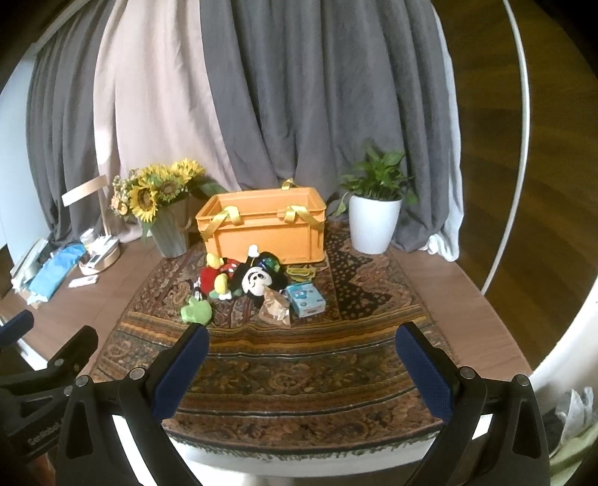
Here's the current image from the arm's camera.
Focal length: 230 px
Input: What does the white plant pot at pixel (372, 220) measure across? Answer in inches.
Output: 4.8 in
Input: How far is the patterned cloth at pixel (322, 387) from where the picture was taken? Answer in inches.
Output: 11.6 in
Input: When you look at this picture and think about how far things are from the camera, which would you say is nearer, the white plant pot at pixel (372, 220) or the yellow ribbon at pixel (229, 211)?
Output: the yellow ribbon
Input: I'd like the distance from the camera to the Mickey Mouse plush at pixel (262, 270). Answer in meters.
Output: 0.452 m
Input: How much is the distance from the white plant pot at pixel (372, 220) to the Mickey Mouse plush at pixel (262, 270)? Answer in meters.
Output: 0.293 m
